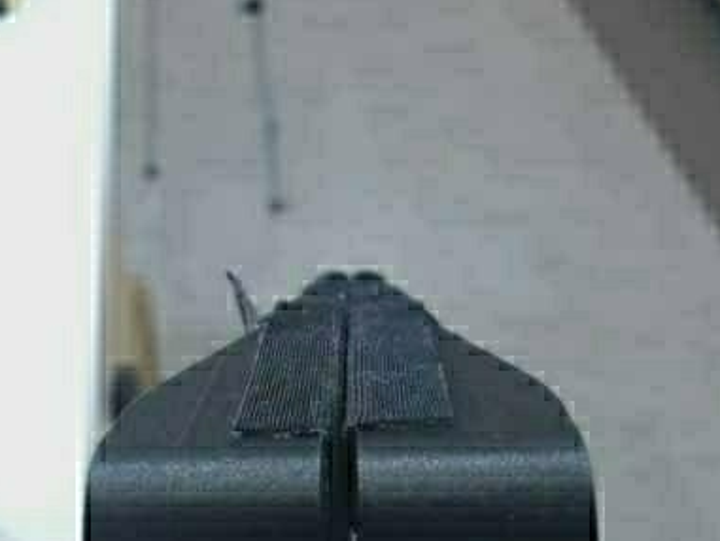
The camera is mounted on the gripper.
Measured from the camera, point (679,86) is 98.7 in away.
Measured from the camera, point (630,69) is 101.4 in away.
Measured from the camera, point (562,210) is 86.1 in away.
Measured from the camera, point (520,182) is 89.0 in away.
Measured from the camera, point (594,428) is 69.2 in away.
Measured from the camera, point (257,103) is 97.8 in away.
